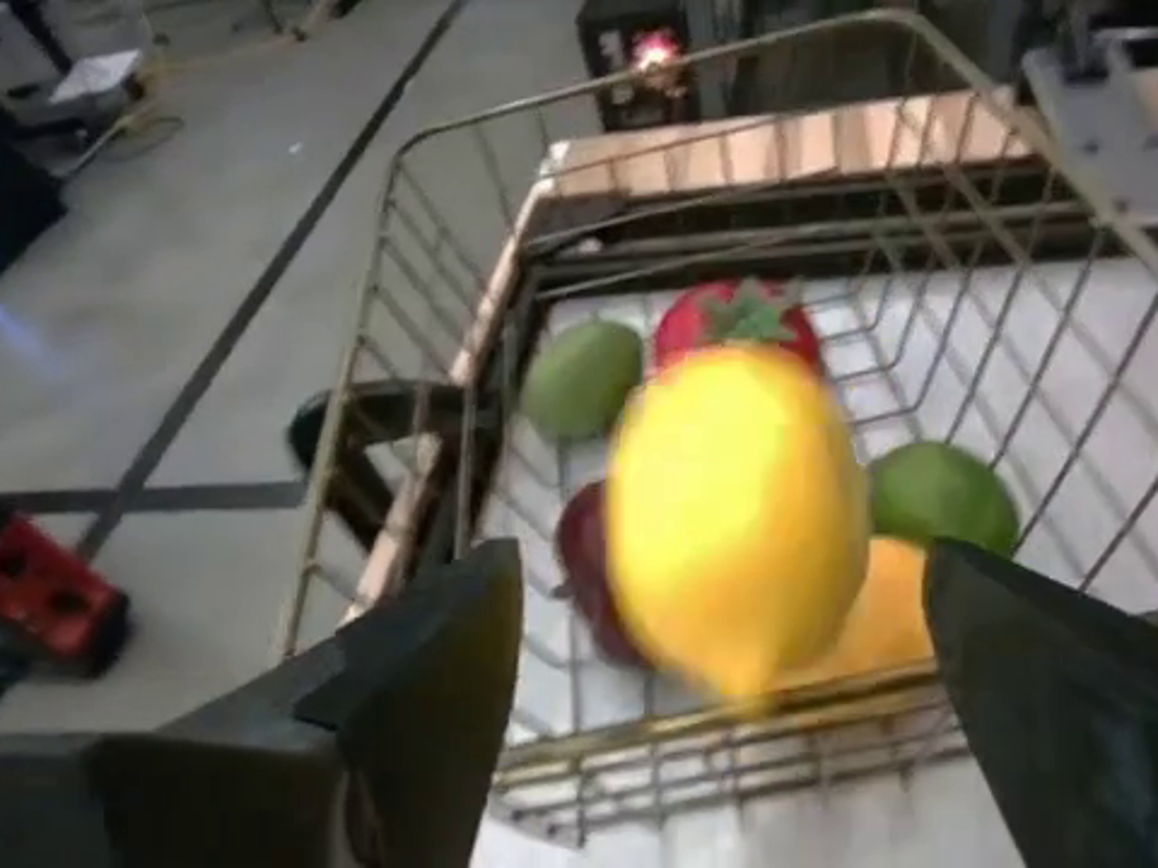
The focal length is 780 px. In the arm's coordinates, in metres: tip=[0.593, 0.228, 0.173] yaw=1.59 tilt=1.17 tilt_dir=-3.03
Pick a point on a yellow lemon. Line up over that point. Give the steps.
Yellow lemon: pixel (734, 522)
Spot straight below the gripper: (755, 708)
Error right in the image: about 0.001 m
Error up in the image: about 0.022 m
Image right, in the arm's axes = (cos(yaw), sin(yaw)) = (cos(1.59), sin(1.59)) = (-0.019, 1.000)
Image up, in the arm's axes = (-sin(yaw), cos(yaw)) = (-1.000, -0.019)
Move = error right * image right + error up * image up = 0.001 * (-0.019, 1.000) + 0.022 * (-1.000, -0.019) = (-0.022, 0.001) m
Goal = tip + move = (0.593, 0.228) + (-0.022, 0.001) = (0.571, 0.229) m
Distance to move = sqrt((-0.022)^2 + 0.001^2) = 0.022 m
Already lined up (within 0.02 m)? 0.022 >= 0.02, so no
